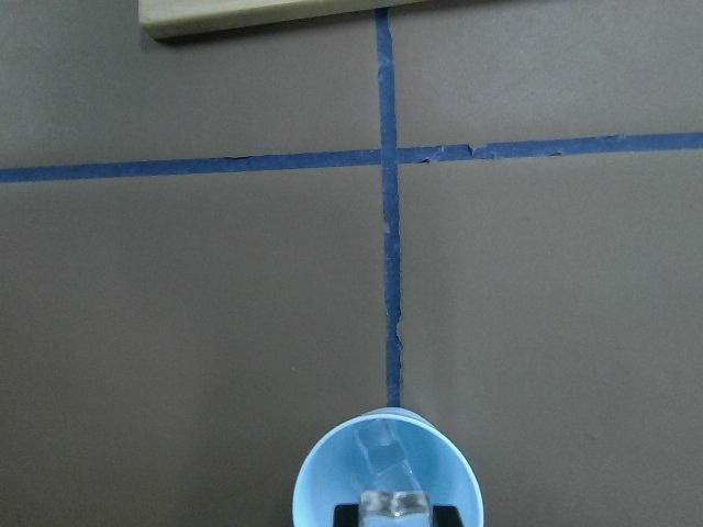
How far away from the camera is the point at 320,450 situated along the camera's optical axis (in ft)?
0.71

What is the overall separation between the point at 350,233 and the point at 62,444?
219 millimetres

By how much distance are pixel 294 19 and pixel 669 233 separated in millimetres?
260

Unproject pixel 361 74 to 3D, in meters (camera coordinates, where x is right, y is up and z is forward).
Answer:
(0.006, 0.117, 0.317)

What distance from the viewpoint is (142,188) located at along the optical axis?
0.32m

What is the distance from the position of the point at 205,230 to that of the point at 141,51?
0.431 feet

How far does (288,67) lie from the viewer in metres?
0.32

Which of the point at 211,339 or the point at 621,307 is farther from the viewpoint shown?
the point at 211,339

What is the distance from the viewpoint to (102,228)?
1.063 feet

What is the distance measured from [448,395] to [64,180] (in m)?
0.28

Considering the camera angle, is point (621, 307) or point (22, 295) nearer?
point (621, 307)

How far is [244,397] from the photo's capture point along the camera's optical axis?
301mm

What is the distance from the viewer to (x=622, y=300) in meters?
0.28

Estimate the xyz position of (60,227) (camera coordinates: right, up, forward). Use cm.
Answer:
(-18.8, 2.2, 32.7)

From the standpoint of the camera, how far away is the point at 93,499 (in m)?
0.30

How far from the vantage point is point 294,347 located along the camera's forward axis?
30.1 centimetres

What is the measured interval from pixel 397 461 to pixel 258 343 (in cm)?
10.5

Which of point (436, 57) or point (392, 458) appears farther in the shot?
point (436, 57)

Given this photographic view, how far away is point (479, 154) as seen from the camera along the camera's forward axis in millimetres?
303

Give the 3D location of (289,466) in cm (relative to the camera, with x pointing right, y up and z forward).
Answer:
(-3.7, -11.8, 29.3)

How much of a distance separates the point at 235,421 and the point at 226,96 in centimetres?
20.2
